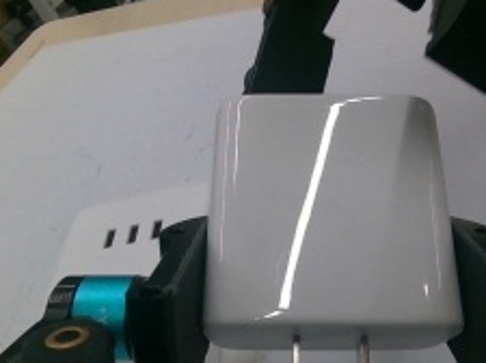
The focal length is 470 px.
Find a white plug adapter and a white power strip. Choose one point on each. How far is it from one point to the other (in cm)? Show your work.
White plug adapter: pixel (331, 253), depth: about 8.9 cm
White power strip: pixel (113, 238), depth: about 25.4 cm
Difference in the image plane: about 10.1 cm
Depth difference = 25.4 - 8.9 = 16.5 cm
Straight-line distance = sqrt(difference in the image plane^2 + depth difference^2) = sqrt(10.1^2 + 16.5^2) = 19.3 cm
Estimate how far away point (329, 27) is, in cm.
38.8
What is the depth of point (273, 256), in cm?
9.0
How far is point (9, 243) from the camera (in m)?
0.33
